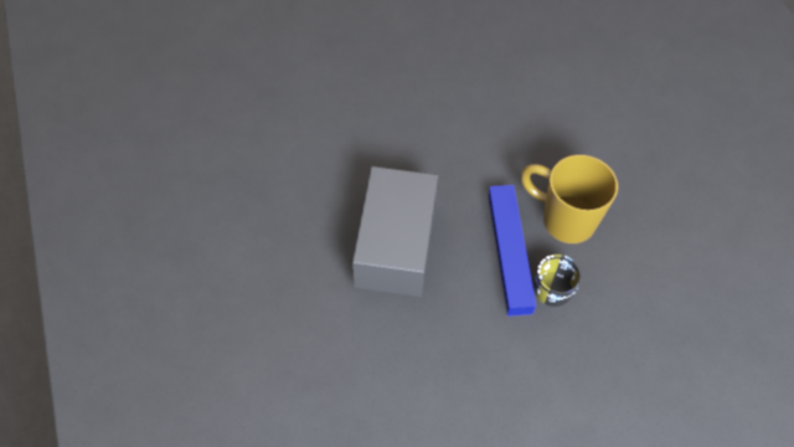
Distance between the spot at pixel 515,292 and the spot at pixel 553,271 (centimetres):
6 cm
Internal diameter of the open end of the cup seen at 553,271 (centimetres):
4 cm
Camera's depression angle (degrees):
60 deg
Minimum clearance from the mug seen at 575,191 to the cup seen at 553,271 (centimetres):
4 cm
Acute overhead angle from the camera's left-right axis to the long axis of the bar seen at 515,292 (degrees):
85 deg
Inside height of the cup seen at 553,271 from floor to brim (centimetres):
3 cm
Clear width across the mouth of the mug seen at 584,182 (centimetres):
7 cm
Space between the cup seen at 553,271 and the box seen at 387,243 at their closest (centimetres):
12 cm
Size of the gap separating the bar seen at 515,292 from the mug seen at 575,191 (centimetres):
1 cm
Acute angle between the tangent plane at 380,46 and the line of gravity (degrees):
90 deg
